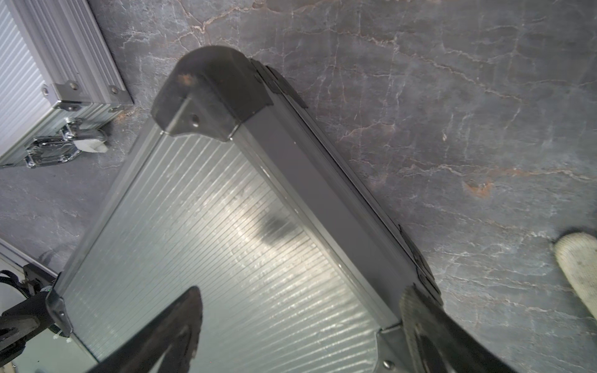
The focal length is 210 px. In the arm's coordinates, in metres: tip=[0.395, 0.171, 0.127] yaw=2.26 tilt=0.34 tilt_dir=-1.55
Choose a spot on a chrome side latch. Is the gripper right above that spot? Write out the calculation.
Chrome side latch: pixel (54, 145)
Where the gripper would land: (309, 276)
Offset right in the image ≈ -0.329 m
Offset up in the image ≈ 0.047 m
Image right, in the arm's axes = (cos(yaw), sin(yaw)) = (cos(2.26), sin(2.26)) = (-0.636, 0.772)
Image up, in the arm's axes = (-sin(yaw), cos(yaw)) = (-0.772, -0.636)
Move = offset right × image right + offset up × image up = -0.329 × (-0.636, 0.772) + 0.047 × (-0.772, -0.636) = (0.173, -0.284) m
Target = tip + move = (0.395, 0.171) + (0.173, -0.284) = (0.568, -0.113) m
Length of the move = √(0.173² + (-0.284)²) = 0.333 m
Lined up (within 0.02 m)? 0.333 ≥ 0.02, so no
